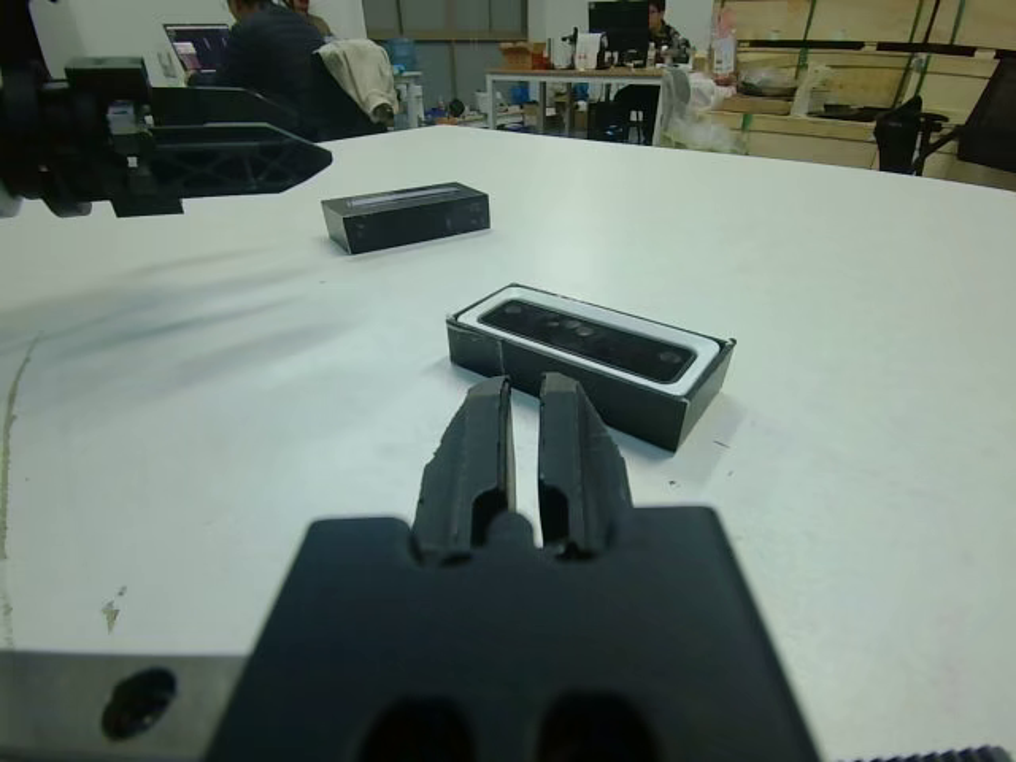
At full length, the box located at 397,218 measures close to 11.7 cm.
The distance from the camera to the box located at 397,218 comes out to 32.8 cm.
